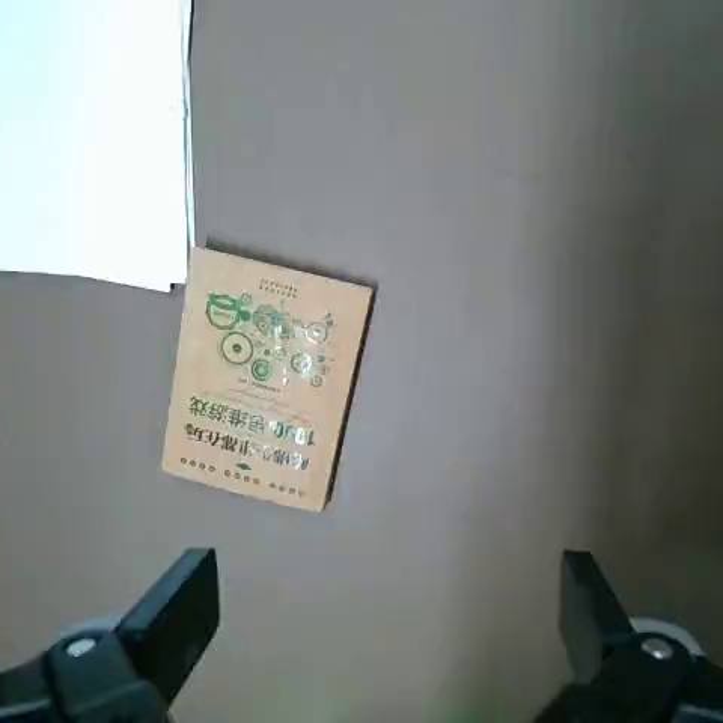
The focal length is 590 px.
- fingertips to the tan-brown book along approach axis: 40.3 cm.
- left-right and up-down from the tool axis to the tan-brown book: 14.6 cm to the left; 2.1 cm up.
